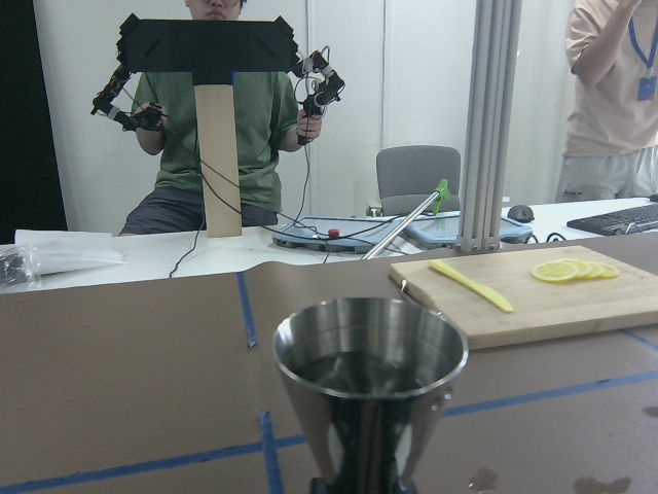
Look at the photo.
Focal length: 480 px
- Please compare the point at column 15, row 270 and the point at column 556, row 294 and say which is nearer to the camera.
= point at column 556, row 294
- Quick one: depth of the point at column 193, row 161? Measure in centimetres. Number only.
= 158.5
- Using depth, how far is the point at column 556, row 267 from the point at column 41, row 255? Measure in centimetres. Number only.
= 95.4
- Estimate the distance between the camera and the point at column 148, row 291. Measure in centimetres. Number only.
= 65.8
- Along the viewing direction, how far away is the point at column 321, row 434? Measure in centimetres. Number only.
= 18.1
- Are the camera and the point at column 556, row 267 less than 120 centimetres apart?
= Yes
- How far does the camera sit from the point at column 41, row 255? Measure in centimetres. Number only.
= 97.4
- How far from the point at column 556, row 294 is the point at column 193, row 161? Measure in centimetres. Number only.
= 128.7
